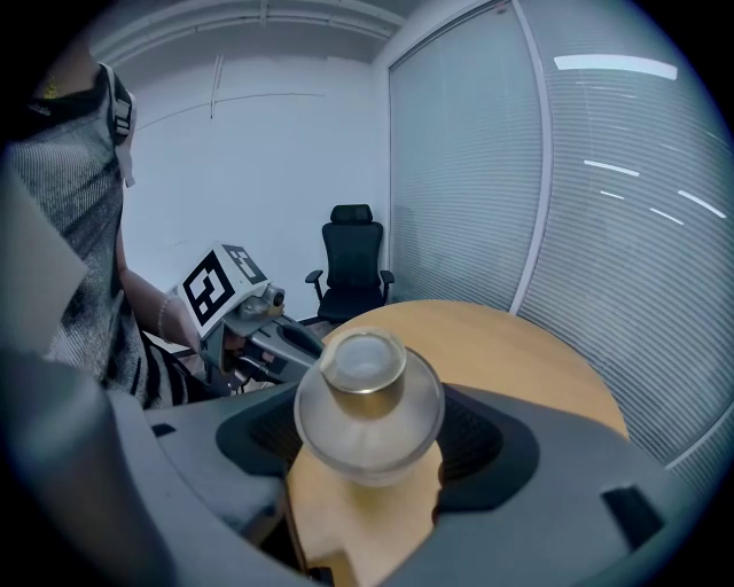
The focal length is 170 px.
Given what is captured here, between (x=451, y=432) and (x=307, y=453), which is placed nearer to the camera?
(x=451, y=432)

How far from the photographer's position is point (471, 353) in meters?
0.468

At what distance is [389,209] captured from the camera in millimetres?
1319

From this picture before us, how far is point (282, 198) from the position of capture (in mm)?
1191

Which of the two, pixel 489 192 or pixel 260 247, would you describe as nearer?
pixel 489 192

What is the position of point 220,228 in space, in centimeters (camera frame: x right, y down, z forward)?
(-121.6, -57.7, 109.5)

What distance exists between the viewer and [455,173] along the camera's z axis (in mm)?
732

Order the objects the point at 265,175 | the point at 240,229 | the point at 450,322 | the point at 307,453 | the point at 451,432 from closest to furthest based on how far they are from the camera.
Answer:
the point at 451,432 → the point at 307,453 → the point at 450,322 → the point at 265,175 → the point at 240,229

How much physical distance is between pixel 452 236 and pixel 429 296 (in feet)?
1.473

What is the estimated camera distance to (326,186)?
1.264m

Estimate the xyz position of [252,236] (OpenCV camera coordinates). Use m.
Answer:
(-0.970, -0.520, 1.231)

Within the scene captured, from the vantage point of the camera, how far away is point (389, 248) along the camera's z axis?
1.481 metres

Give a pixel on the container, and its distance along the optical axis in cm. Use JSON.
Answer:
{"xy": [368, 401], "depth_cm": 5.3}

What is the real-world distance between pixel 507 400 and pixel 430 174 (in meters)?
1.177

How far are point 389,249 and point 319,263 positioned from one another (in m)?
0.652

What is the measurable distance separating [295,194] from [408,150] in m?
0.920

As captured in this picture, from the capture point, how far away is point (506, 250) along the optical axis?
2.093ft

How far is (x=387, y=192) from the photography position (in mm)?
1257
